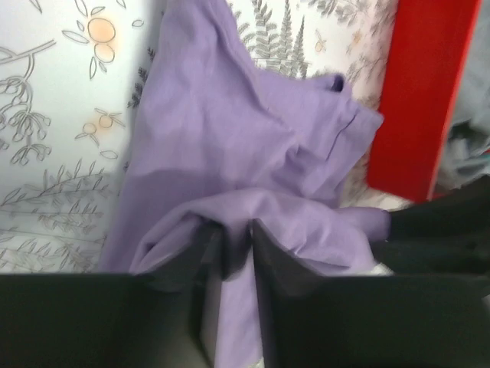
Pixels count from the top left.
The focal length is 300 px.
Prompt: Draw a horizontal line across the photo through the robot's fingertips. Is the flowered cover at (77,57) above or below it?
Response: In the photo, the flowered cover at (77,57) is above the robot's fingertips.

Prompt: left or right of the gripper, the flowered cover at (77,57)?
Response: Confirmed: left.

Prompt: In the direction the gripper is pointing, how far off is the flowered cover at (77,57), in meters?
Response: 0.055 m forward.

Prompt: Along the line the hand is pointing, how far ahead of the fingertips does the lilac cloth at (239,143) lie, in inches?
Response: 3.0 in along the approach axis.

